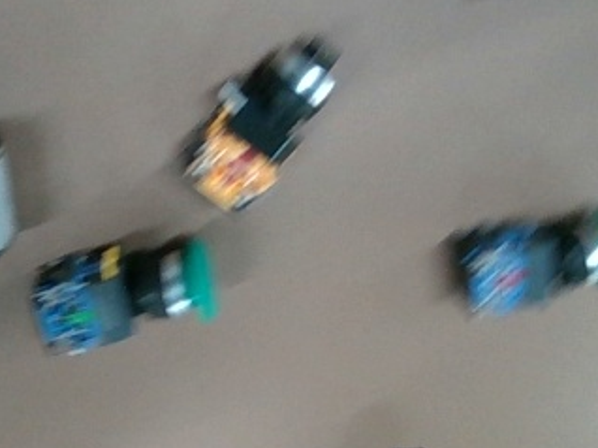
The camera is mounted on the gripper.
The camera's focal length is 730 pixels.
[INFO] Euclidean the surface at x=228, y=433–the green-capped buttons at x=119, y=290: 12.7 cm
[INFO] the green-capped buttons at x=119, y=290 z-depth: 31.2 cm
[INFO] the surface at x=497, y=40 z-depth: 32.9 cm
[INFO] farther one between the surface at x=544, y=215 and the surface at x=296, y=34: the surface at x=544, y=215
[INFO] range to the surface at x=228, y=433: 39.7 cm
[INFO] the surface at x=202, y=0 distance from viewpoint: 29.3 cm
